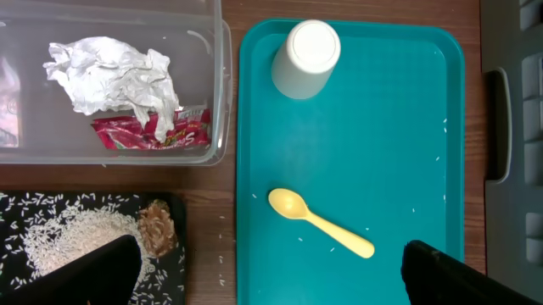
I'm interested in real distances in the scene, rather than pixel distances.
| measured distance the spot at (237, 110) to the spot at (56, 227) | 0.264 meters |
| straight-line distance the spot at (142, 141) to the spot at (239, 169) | 0.116 meters |
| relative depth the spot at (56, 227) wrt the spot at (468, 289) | 0.268 meters |
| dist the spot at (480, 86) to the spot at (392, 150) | 0.165 meters |
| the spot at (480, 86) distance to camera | 0.393 meters |
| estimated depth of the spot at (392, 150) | 0.376 meters |
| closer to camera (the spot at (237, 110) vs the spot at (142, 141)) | the spot at (142, 141) |
